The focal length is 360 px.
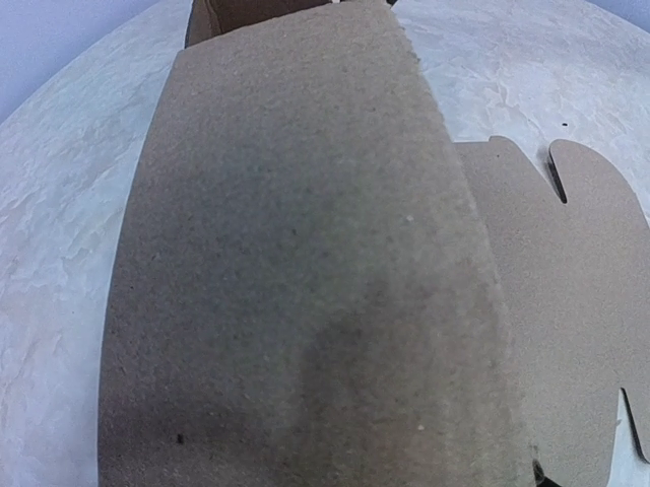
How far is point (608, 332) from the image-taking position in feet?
0.415

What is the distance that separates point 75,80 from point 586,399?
19.93 inches

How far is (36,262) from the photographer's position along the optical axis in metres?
0.184

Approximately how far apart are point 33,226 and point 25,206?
0.032 meters

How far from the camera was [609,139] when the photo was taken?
0.196 meters

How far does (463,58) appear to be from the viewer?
0.816 feet

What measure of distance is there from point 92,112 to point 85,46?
0.224m

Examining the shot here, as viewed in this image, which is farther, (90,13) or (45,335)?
(90,13)

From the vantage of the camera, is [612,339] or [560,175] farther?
[560,175]

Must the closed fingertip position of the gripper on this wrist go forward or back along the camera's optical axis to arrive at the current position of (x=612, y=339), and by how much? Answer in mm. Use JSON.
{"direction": "forward", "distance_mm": 30}

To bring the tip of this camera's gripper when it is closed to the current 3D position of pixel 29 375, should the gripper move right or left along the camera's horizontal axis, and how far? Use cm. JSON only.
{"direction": "left", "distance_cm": 16.9}

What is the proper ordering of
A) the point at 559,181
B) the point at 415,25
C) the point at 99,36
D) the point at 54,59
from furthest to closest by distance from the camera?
the point at 99,36 > the point at 54,59 > the point at 415,25 > the point at 559,181

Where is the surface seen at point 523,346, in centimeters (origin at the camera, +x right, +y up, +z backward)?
(8.2, -4.2, -12.9)

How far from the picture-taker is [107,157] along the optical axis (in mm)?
225

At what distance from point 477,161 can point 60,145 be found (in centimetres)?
32.5

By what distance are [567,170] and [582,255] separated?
0.057m

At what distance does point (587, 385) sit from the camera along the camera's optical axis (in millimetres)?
116

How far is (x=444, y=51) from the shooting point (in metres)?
0.255

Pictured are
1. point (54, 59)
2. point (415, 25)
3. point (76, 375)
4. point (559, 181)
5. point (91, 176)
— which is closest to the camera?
point (76, 375)

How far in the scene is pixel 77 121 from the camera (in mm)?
260

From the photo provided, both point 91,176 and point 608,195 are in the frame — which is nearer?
point 608,195

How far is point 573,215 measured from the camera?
159 millimetres

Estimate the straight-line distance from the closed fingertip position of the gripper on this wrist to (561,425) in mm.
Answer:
97

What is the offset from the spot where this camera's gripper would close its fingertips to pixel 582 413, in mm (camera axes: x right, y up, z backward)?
(105, -20, -16)

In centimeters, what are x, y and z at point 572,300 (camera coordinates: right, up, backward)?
(11.3, -2.6, -13.7)

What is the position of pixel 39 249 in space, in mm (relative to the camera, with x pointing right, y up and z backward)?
(-195, -3, -189)

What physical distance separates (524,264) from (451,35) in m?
0.233
